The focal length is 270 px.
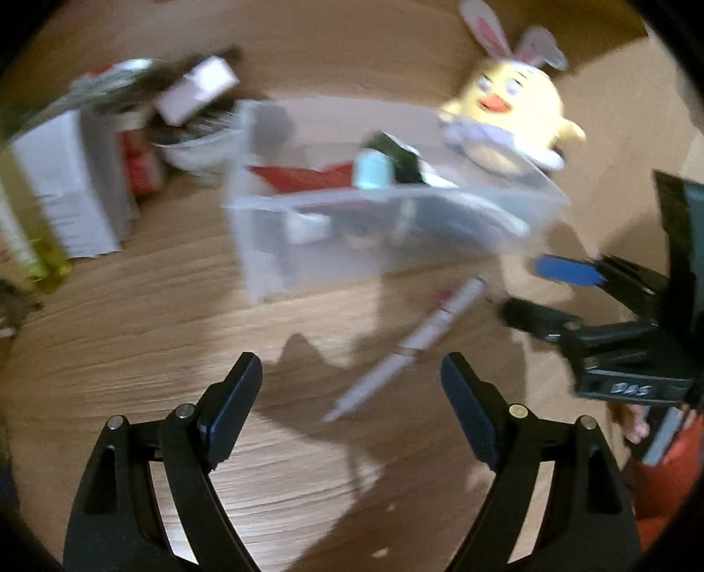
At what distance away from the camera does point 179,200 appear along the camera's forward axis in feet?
0.695

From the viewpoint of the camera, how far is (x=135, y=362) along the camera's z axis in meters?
0.123

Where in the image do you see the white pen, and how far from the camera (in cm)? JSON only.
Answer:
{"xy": [414, 344], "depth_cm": 14.3}

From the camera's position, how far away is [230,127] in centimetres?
19.8

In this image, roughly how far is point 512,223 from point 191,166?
0.945ft

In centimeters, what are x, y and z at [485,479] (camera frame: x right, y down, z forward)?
(7.6, 11.1, 11.0)

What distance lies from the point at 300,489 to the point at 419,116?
326 millimetres

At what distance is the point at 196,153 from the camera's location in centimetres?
19.2

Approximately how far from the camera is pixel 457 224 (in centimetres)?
16.0

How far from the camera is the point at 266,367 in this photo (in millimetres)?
139

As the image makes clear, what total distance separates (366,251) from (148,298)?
153mm

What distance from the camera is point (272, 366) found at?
14.0 centimetres

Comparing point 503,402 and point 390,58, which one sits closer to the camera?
point 503,402

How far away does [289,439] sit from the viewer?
0.117 metres

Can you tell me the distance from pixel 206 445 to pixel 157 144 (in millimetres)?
252

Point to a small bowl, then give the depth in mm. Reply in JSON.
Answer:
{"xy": [194, 146], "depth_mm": 184}

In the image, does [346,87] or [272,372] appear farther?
[346,87]

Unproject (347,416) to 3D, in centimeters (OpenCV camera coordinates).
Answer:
(-0.2, 6.8, 12.9)

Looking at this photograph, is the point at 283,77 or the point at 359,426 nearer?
the point at 359,426
